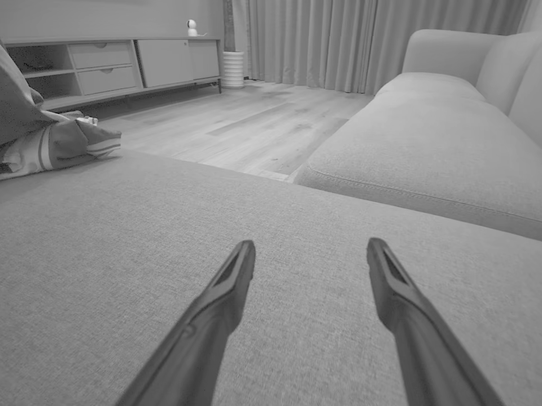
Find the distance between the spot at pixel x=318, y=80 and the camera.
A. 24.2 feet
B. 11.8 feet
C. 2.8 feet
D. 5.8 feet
B
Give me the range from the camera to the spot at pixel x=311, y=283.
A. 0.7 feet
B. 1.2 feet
A
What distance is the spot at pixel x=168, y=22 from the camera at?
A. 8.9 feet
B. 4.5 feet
A
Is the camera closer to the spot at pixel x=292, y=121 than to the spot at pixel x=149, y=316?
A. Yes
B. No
B
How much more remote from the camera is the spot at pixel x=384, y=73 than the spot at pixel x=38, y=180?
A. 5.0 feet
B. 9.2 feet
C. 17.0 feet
B
